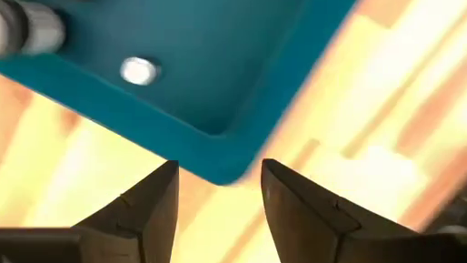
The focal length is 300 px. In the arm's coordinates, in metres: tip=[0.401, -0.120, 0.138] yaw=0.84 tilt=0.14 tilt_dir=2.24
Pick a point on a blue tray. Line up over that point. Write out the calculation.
Blue tray: at (233, 18)
Spot straight below the gripper: (204, 109)
Gap right in the picture ≈ 0.022 m
Gap up in the picture ≈ 0.072 m
Picture right, in the arm's axes = (cos(yaw), sin(yaw)) = (cos(0.84), sin(0.84)) = (0.667, 0.745)
Picture up, in the arm's axes = (-sin(yaw), cos(yaw)) = (-0.745, 0.667)
Move = gap right × picture right + gap up × picture up = 0.022 × (0.667, 0.745) + 0.072 × (-0.745, 0.667) = (-0.039, 0.064) m
Goal = tip + move = (0.401, -0.120) + (-0.039, 0.064) = (0.362, -0.056) m
Distance to move = √((-0.039)² + 0.064²) = 0.075 m
Lined up already (within 0.02 m)? 0.075 ≥ 0.02, so no
